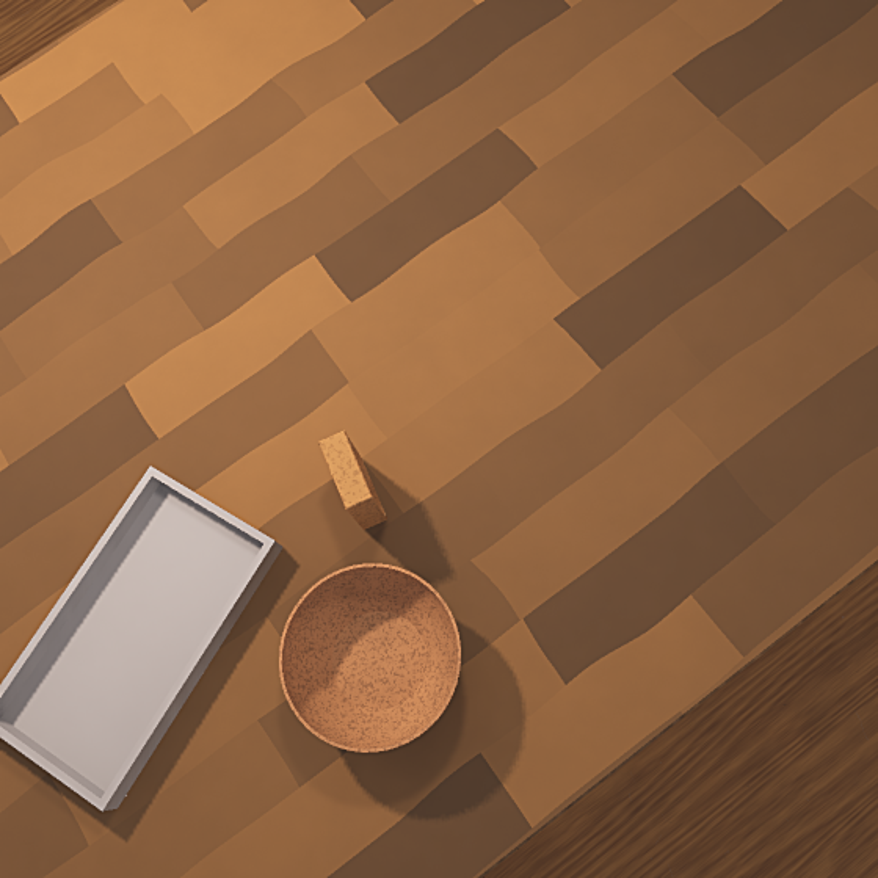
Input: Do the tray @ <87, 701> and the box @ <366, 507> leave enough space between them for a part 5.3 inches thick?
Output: no
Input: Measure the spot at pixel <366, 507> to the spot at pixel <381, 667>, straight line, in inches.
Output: 4.6 inches
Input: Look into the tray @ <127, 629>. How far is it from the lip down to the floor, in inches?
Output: 0.7 inches
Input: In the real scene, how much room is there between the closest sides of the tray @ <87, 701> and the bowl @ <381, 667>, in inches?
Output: 2.0 inches
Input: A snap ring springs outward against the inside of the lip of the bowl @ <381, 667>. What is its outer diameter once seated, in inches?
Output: 4.8 inches
